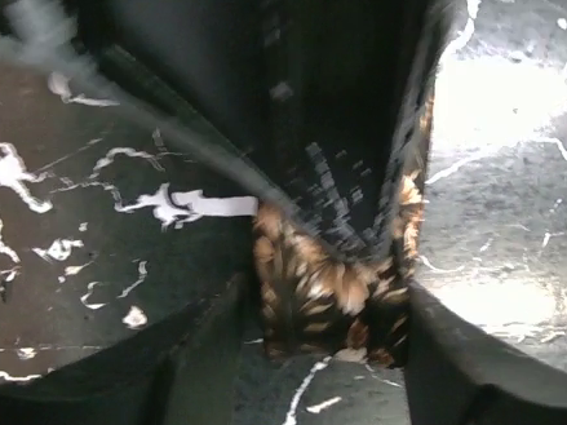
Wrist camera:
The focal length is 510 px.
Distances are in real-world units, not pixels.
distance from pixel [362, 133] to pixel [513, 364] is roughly 4.9 cm
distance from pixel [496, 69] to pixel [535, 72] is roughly 1.1 cm
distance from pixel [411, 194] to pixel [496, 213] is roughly 4.1 cm
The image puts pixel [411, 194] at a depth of 12.2 cm.
